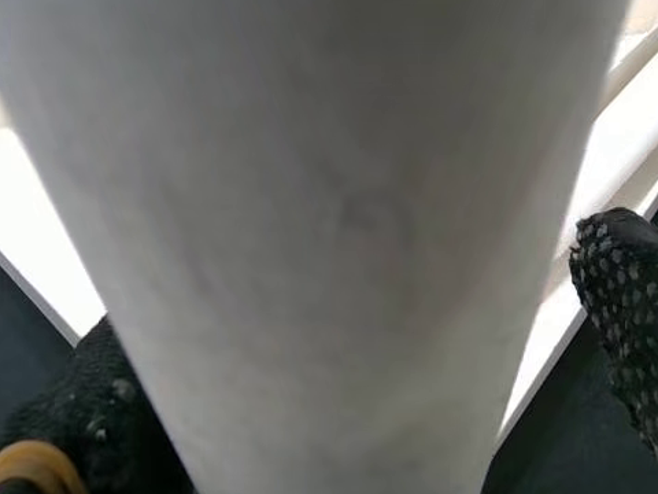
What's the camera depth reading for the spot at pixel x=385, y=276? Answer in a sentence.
It's about 5.0cm away.
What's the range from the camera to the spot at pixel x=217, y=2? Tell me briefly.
Approximately 3.9cm.
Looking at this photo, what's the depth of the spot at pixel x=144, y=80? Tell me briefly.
Roughly 4.2cm.
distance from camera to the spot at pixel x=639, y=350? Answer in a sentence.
The spot at pixel x=639, y=350 sits about 7.5cm away.
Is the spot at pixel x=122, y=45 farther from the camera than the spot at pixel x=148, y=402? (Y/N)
N
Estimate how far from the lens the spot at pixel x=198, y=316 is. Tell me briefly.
Somewhere near 5.5cm.
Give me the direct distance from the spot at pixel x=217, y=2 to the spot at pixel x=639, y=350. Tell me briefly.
roughly 7.0cm
